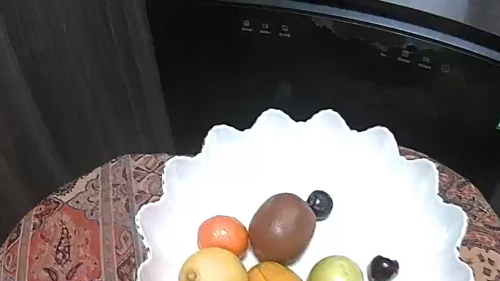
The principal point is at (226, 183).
1. Relative to the camera, where is the kiwi? Axes are x right, y down, z forward; units are inches.
(1.9, 1.3, 11.8)
2. Give the 3D coordinates of the black dishwasher relative to the camera origin, in inches, with the axis convention x right, y down, z forward.
(6.3, -6.9, 16.8)
